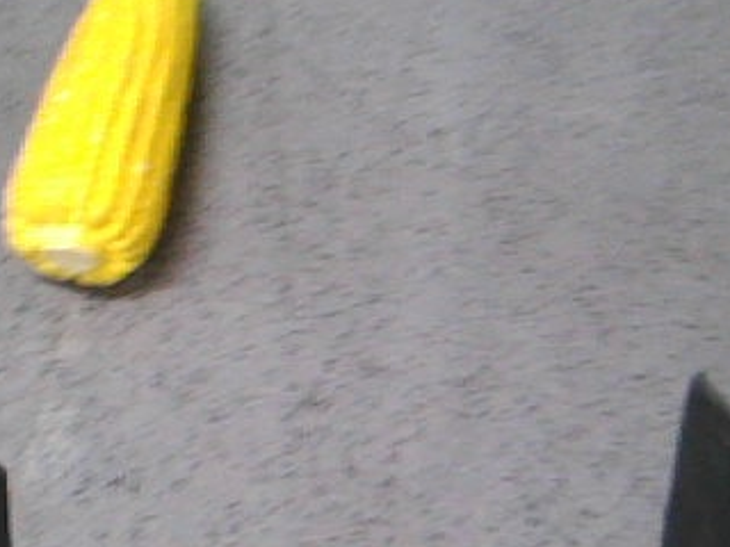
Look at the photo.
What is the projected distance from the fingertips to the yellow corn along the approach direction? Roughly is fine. ~235 mm
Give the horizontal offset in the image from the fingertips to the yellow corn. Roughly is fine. left by 76 mm
